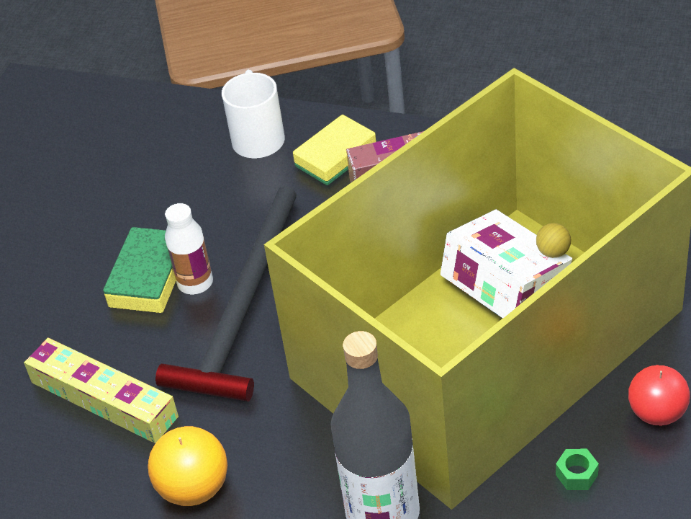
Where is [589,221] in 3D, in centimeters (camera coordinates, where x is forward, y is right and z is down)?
(174.3, 28.8, -4.4)

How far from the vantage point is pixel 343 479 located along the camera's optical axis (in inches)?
56.77

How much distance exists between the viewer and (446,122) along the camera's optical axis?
1648 millimetres

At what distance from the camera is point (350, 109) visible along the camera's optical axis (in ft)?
6.62

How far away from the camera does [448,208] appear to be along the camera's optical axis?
1.74m

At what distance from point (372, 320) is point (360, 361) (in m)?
0.14

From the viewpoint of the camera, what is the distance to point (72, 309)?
71.19 inches

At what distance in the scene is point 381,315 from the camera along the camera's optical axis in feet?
5.74

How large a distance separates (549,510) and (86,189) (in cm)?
77.8

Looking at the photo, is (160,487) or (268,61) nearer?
(160,487)

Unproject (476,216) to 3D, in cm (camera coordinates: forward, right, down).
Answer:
(179.1, 15.9, -5.2)

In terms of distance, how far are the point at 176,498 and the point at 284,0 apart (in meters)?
1.47

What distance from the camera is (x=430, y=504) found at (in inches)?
61.51

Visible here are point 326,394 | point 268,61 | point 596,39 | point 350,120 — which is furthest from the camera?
point 596,39

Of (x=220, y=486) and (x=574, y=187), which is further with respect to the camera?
(x=574, y=187)

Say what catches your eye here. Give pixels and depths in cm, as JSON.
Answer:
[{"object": "ball", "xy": [553, 240], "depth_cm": 167.3}, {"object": "hammer", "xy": [232, 319], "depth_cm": 173.8}]

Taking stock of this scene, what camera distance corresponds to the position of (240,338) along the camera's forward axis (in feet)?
5.74

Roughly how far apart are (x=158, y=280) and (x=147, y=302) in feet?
0.10
